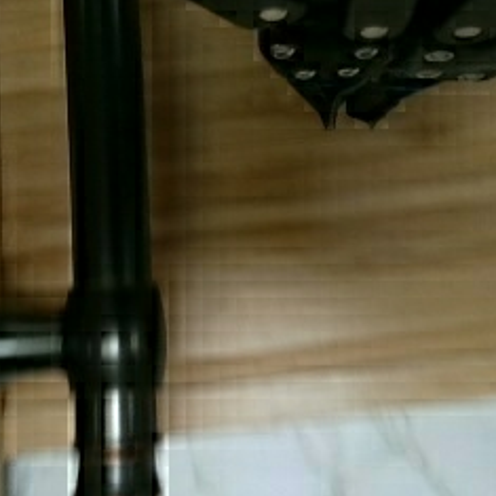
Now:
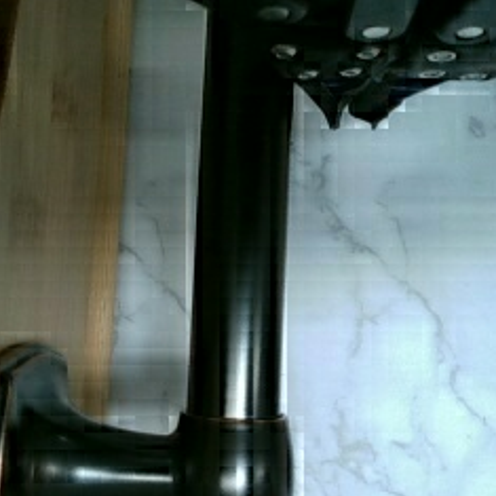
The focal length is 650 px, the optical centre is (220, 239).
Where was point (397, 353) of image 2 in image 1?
out of view
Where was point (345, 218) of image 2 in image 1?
out of view
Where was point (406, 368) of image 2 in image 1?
out of view
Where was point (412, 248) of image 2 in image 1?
out of view
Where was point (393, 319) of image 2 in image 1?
out of view
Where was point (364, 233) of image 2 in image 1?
out of view
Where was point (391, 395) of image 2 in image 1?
out of view
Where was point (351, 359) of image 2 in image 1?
out of view
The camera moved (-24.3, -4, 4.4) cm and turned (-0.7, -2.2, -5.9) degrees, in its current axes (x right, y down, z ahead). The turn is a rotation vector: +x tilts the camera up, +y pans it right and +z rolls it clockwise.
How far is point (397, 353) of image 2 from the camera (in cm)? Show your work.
In image 1: out of view, so can't triangulate
Depth ≈ 20.6 cm
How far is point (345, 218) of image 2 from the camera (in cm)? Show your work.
In image 1: out of view, so can't triangulate
Depth ≈ 21.0 cm
